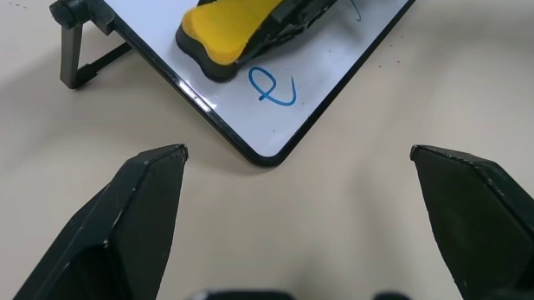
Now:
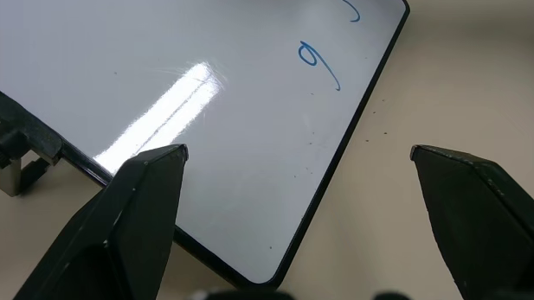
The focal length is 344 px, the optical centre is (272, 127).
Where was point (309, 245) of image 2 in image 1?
[313, 139]
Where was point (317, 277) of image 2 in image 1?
[315, 162]
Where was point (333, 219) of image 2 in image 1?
[338, 122]
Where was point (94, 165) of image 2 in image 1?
[138, 38]
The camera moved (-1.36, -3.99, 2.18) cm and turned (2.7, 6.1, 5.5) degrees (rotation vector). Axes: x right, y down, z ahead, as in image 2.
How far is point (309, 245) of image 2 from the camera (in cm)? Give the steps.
Same point in image 1: (313, 139)
Lens distortion: small
Without the rotation = (313, 139) rotated by (-2.7, -6.1, -5.5) degrees = (278, 153)
Parallax in y = 153 - 245 = -92 px
Pixels from centre = 153 - 127 = 26 px
Depth = (focal length * move down - pixels from centre * move ahead) / parallax = (344 * (-3.99) - 26 * 2.18) / (-92) = (-1372.56 - 56.68) / (-92) = -1429.24 / (-92) = 15.5 cm
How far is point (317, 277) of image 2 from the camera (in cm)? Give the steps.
Same point in image 1: (315, 162)
Lens distortion: small
Without the rotation = (315, 162) rotated by (-2.7, -6.1, -5.5) degrees = (282, 176)
Parallax in y = 176 - 277 = -101 px
Pixels from centre = 176 - 127 = 49 px
Depth = (focal length * move down - pixels from centre * move ahead) / parallax = (344 * (-3.99) - 49 * 2.18) / (-101) = (-1372.56 - 106.82) / (-101) = -1479.38 / (-101) = 14.6 cm
